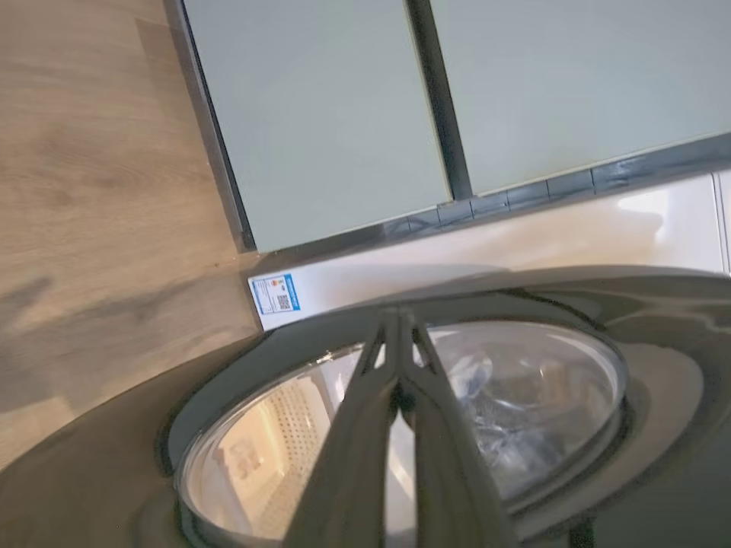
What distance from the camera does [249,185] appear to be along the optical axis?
0.65 metres

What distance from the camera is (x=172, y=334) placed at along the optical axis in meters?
0.62

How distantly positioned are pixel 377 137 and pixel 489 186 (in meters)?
0.16

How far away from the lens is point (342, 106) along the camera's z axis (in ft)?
1.63

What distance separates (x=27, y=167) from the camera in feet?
1.70

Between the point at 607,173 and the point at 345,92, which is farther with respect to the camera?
the point at 345,92

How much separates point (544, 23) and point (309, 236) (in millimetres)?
413

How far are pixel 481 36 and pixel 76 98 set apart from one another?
1.961 feet

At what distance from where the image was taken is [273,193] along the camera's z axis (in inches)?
24.23

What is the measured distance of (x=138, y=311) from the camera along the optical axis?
1.942 ft

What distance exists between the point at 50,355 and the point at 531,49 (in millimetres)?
677

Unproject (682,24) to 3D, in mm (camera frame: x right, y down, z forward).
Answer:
(273, -217, 280)

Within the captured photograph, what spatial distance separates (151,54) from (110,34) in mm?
68

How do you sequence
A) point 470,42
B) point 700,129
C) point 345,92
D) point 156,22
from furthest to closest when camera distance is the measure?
point 156,22 > point 345,92 > point 470,42 > point 700,129

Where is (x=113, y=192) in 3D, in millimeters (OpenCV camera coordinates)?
(-387, -126, 597)

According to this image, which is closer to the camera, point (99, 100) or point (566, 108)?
point (566, 108)

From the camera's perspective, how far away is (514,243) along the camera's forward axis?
0.42 meters

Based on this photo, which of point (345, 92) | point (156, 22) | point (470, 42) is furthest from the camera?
point (156, 22)

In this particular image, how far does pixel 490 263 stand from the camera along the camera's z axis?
44.3 cm

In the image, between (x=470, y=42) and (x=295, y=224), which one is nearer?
(x=470, y=42)

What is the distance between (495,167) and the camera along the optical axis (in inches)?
15.84

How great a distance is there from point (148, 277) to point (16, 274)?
0.16 metres

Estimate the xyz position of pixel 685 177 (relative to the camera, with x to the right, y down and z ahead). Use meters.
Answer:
(0.303, -0.091, 0.317)
